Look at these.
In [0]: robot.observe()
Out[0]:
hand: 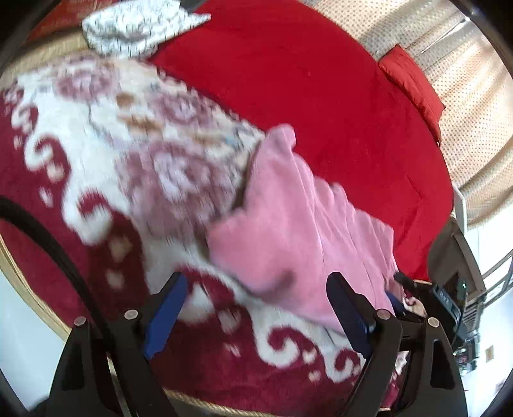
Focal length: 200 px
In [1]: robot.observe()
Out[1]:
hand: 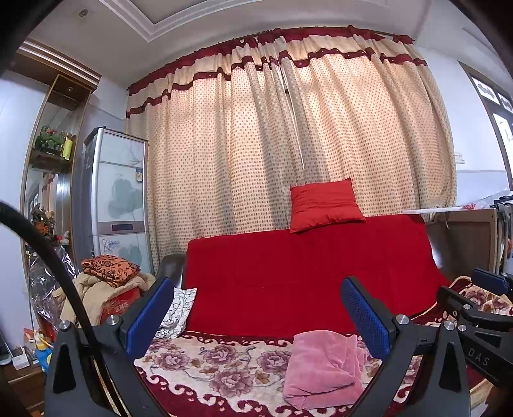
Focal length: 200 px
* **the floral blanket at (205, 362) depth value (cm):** 55
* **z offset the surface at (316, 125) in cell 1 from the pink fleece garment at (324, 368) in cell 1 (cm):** 86
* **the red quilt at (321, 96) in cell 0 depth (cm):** 44
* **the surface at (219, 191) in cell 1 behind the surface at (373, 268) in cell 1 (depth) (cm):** 53
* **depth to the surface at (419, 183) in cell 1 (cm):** 97
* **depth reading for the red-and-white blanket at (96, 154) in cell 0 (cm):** 14
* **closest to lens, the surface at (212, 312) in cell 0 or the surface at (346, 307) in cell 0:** surface at (346, 307) in cell 0
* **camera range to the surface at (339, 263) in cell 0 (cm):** 25
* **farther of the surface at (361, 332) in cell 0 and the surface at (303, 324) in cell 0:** surface at (303, 324) in cell 0
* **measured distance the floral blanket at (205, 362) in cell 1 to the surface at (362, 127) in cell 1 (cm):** 152
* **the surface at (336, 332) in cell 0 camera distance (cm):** 20
